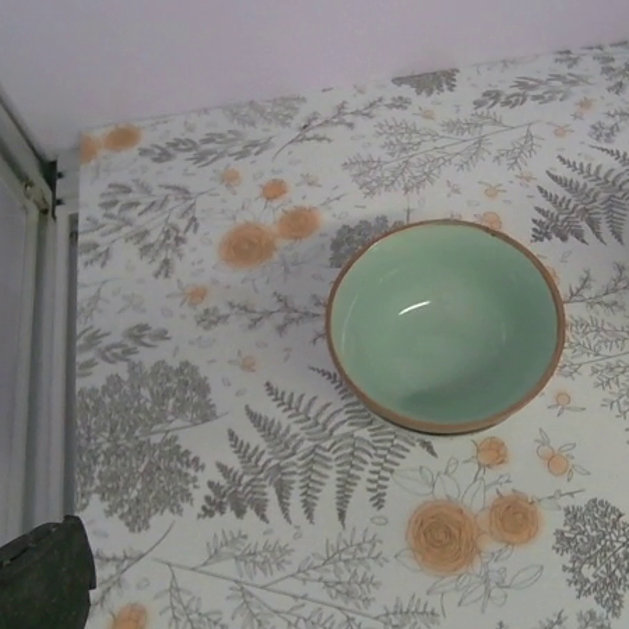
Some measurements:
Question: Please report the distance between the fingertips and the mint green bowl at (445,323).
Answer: 26.2 cm

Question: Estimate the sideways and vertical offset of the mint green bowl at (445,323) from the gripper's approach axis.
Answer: right by 4.5 cm, down by 7.1 cm

